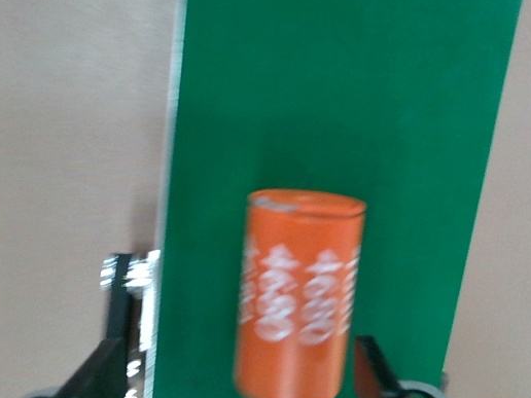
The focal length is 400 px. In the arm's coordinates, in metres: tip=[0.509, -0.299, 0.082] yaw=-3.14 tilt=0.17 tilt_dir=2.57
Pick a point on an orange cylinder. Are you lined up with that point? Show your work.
Orange cylinder: at (301, 294)
Spot straight below the gripper: (241, 347)
Error right in the picture ~ 0.020 m
Error up in the picture ~ 0.030 m
Picture right, in the arm's axes = (cos(yaw), sin(yaw)) = (cos(-3.14), sin(-3.14)) = (-1.000, -0.002)
Picture up, in the arm's axes = (-sin(yaw), cos(yaw)) = (0.002, -1.000)
Move = error right * picture right + error up * picture up = 0.020 * (-1.000, -0.002) + 0.030 * (0.002, -1.000) = (-0.020, -0.030) m
Goal = tip + move = (0.509, -0.299) + (-0.020, -0.030) = (0.489, -0.329) m
Length of the move = sqrt((-0.020)**2 + (-0.030)**2) = 0.036 m
Lined up (within 0.02 m)? 0.036 >= 0.02, so no
